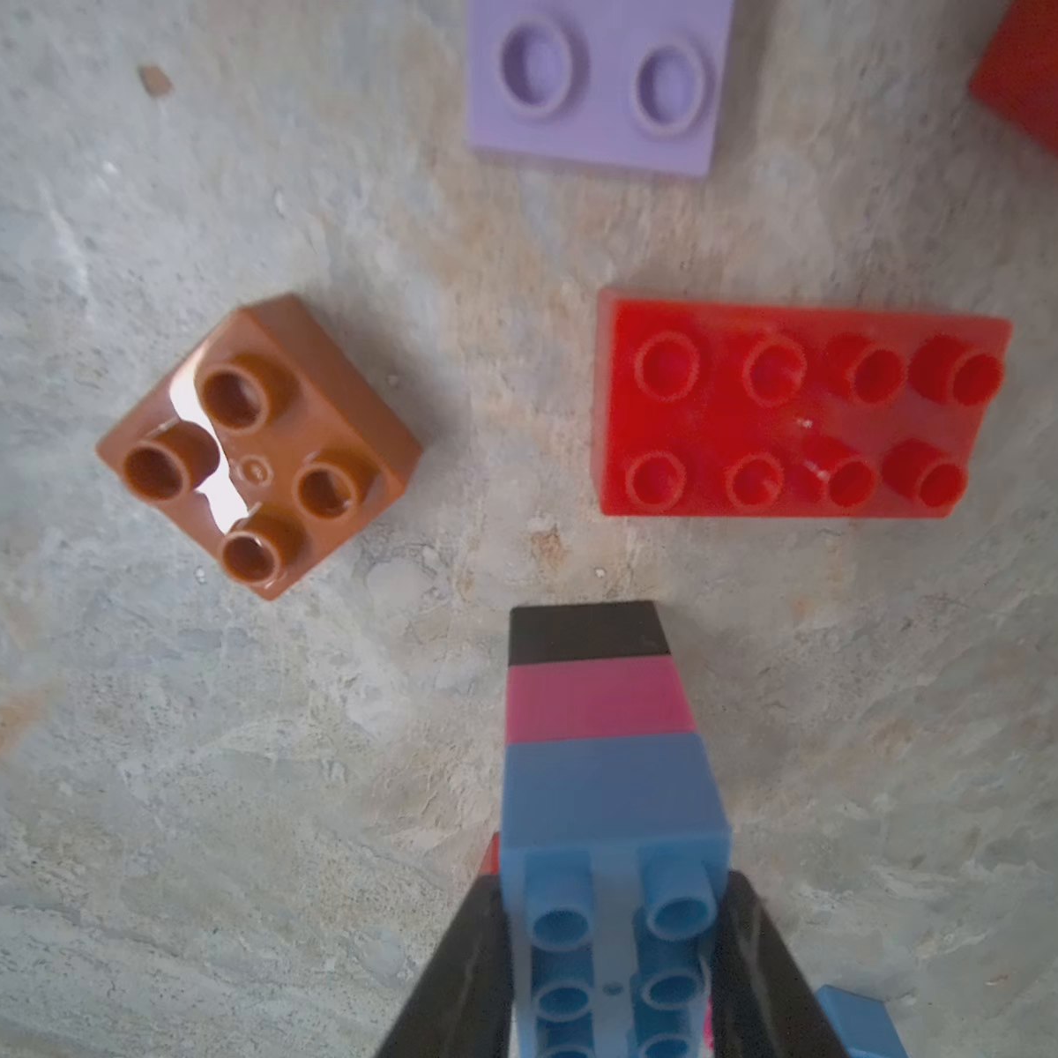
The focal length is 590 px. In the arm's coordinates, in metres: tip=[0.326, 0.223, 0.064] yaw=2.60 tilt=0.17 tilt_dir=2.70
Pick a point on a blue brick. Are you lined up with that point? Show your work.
Blue brick: at (615, 828)
Where the gripper would land: (608, 900)
Gap right in the image ≈ 0.001 m
Gap up in the image ≈ 0.020 m
Image right, in the arm's axes = (cos(yaw), sin(yaw)) = (cos(2.60), sin(2.60)) = (-0.857, 0.516)
Image up, in the arm's axes = (-sin(yaw), cos(yaw)) = (-0.516, -0.857)
Move = gap right × image right + gap up × image up = 0.001 × (-0.857, 0.516) + 0.020 × (-0.516, -0.857) = (-0.011, -0.017) m
New position = tip + move = (0.326, 0.223) + (-0.011, -0.017) = (0.315, 0.206) m
Distance to move = √((-0.011)² + (-0.017)²) = 0.02025 m
Lined up (within 0.02 m)? 0.02025 ≥ 0.02, so no
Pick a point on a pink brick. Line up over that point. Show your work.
Pink brick: at (609, 696)
Where the gripper would land: (608, 900)
Gap right in the image ≈ 0.004 m
Gap up in the image ≈ 0.021 m
Image right, in the arm's axes = (cos(yaw), sin(yaw)) = (cos(2.60), sin(2.60)) = (-0.857, 0.516)
Image up, in the arm's axes = (-sin(yaw), cos(yaw)) = (-0.516, -0.857)
Move = gap right × image right + gap up × image up = 0.004 × (-0.857, 0.516) + 0.021 × (-0.516, -0.857) = (-0.014, -0.016) m
New position = tip + move = (0.326, 0.223) + (-0.014, -0.016) = (0.312, 0.207) m
Distance to move = √((-0.014)² + (-0.016)²) = 0.021 m
Already lined up (within 0.02 m)? 0.021 ≥ 0.02, so no
